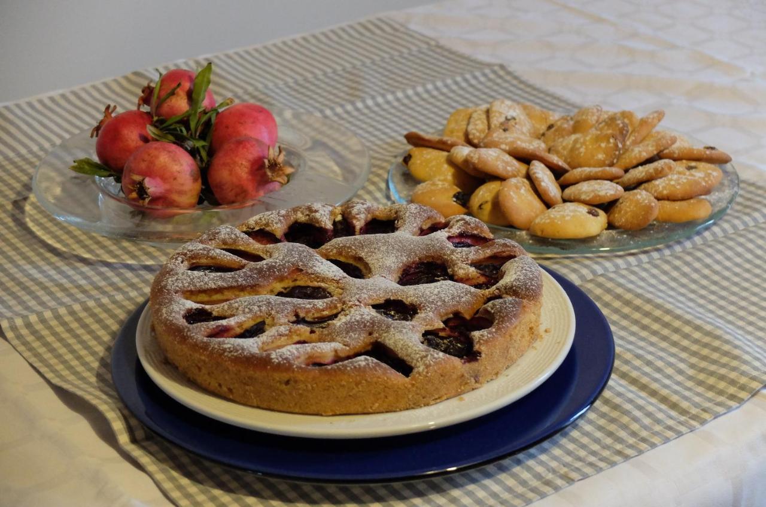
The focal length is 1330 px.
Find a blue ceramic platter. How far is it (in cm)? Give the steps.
Location: (383, 452)
Edge pixels: (150, 429), (598, 394)
Size in the image = √((598 - 150)² + (429 - 394)²) = 449 px
True size ≈ 29.0 cm
Depth = focal length × true size / size in the image = 1330 × 29.0 / 449 = 85.9 cm
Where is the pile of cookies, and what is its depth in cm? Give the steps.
Location: (563, 170)
Edge pixels: (402, 161), (722, 177)
Size in the image = √((722 - 402)² + (177 - 161)²) = 320 px
True size ≈ 28.3 cm
Depth = focal length × true size / size in the image = 1330 × 28.3 / 320 = 117.6 cm
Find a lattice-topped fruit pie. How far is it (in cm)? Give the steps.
Location: (347, 309)
Edge pixels: (154, 315), (540, 303)
Size in the image = √((540 - 154)² + (315 - 303)²) = 386 px
True size ≈ 26.5 cm
Depth = focal length × true size / size in the image = 1330 × 26.5 / 386 = 91.3 cm
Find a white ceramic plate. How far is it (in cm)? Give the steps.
Location: (380, 421)
Edge pixels: (160, 388), (558, 366)
Size in the image = √((558 - 160)² + (388 - 366)²) = 399 px
True size ≈ 25.9 cm
Depth = focal length × true size / size in the image = 1330 × 25.9 / 399 = 86.3 cm
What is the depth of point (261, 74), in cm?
153.6
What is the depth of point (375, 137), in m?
1.380
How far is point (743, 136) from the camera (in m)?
1.372
